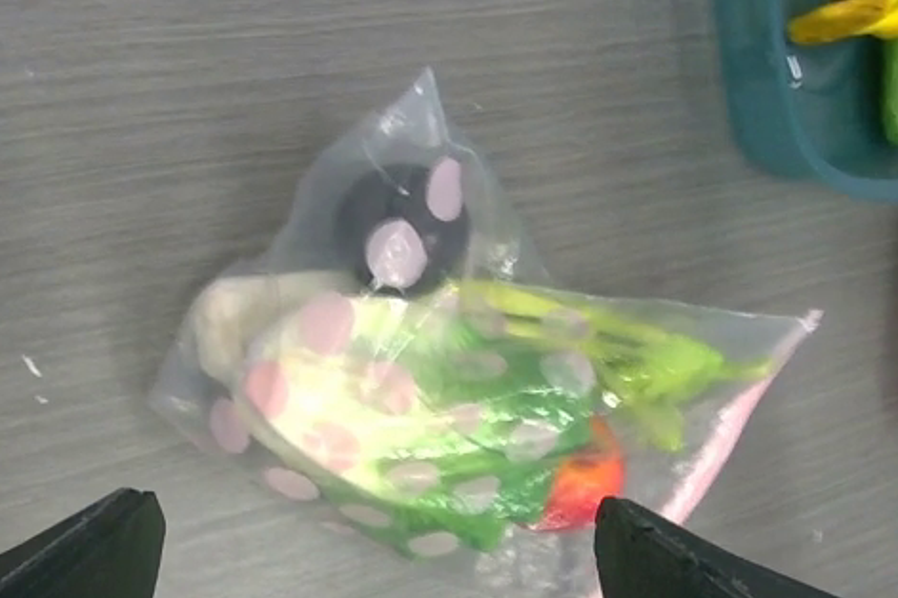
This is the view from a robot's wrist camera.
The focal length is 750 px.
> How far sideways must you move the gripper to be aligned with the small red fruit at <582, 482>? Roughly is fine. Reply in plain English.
Seen from the wrist camera, the small red fruit at <582, 482> is offset from the fingertips by 11 cm right.
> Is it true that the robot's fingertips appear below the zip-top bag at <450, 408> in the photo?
Yes.
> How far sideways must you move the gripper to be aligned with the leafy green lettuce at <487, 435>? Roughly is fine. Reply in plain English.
Seen from the wrist camera, the leafy green lettuce at <487, 435> is offset from the fingertips by 5 cm right.
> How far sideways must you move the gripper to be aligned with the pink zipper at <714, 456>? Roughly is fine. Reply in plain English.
Seen from the wrist camera, the pink zipper at <714, 456> is offset from the fingertips by 19 cm right.
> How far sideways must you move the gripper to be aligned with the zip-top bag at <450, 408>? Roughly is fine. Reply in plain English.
Seen from the wrist camera, the zip-top bag at <450, 408> is offset from the fingertips by 3 cm right.
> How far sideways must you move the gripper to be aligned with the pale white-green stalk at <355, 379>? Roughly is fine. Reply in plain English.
Seen from the wrist camera, the pale white-green stalk at <355, 379> is offset from the fingertips by 1 cm left.
